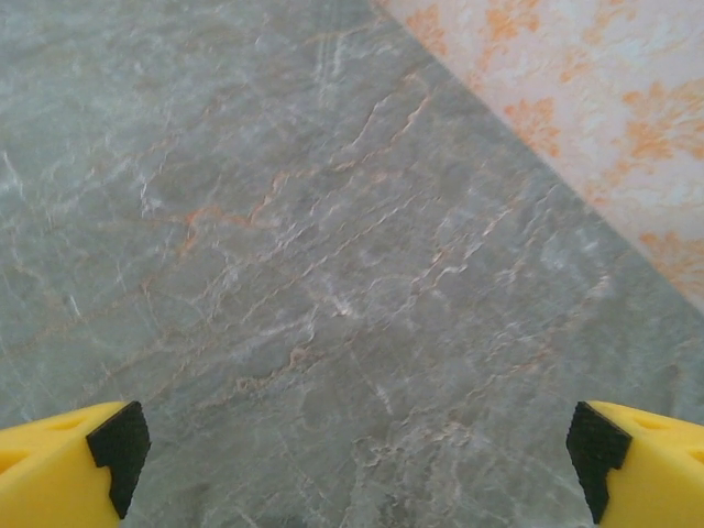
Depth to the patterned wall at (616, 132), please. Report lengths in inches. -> 11.0 inches
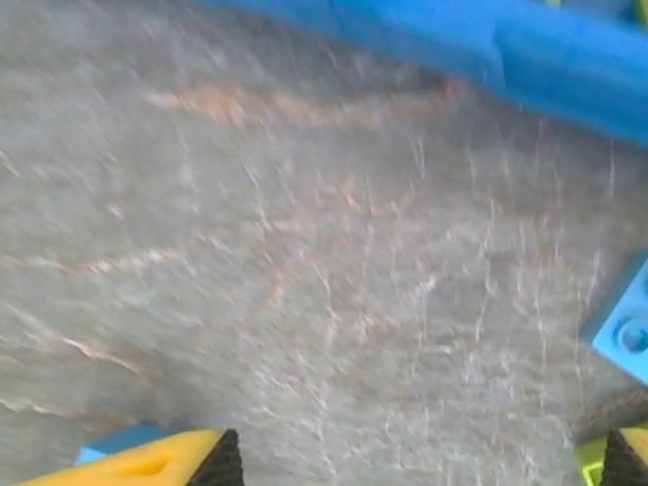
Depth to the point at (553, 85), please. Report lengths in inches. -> 6.3 inches
